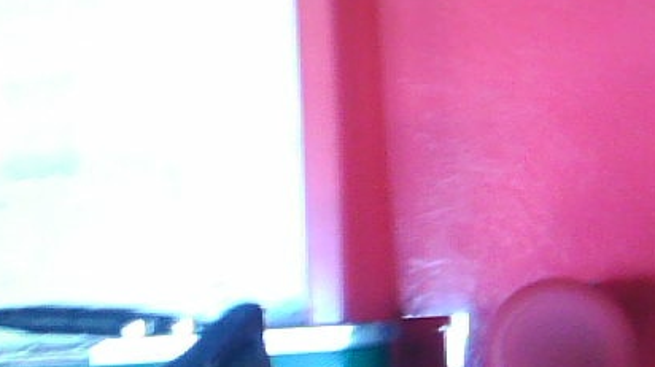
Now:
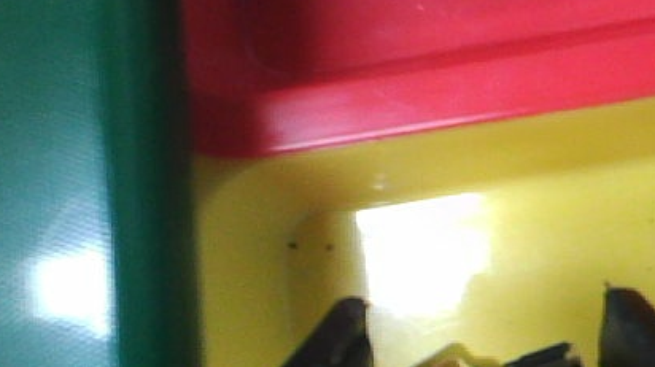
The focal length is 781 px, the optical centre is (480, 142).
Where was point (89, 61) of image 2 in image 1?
out of view
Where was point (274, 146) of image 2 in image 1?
out of view
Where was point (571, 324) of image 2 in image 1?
out of view
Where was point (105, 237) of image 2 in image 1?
out of view
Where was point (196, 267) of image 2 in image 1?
out of view
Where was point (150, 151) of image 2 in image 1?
out of view
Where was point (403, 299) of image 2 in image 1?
out of view
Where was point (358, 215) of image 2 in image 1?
out of view
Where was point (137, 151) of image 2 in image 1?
out of view
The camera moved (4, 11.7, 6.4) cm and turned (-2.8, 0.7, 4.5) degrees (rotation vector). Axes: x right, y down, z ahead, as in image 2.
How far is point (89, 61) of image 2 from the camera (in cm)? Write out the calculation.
Same point in image 1: out of view, so can't triangulate
Depth ≈ 13.4 cm
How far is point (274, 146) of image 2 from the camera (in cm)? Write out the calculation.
Same point in image 1: out of view, so can't triangulate
Depth ≈ 16.3 cm
